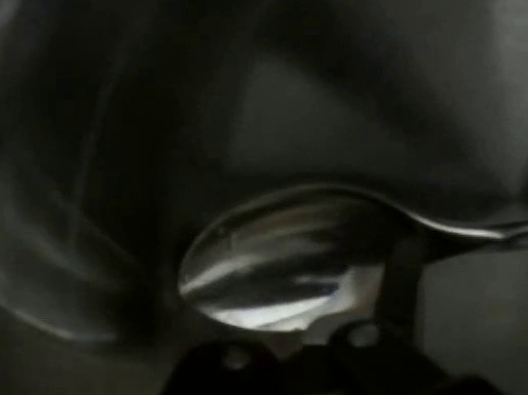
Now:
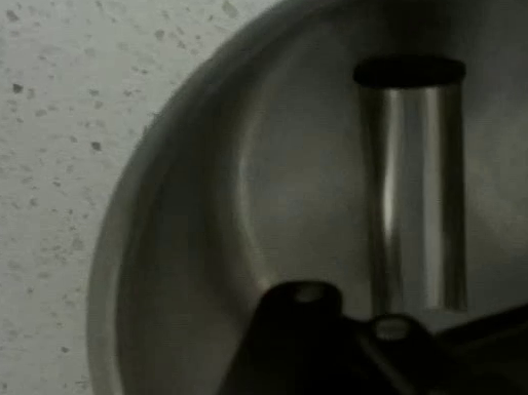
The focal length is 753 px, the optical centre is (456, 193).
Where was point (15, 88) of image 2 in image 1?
out of view
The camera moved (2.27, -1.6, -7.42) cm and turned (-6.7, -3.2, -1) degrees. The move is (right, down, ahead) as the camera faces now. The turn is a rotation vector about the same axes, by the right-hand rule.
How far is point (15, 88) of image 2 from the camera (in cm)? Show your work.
Match in image 1: out of view, so can't triangulate
Depth ≈ 22.8 cm
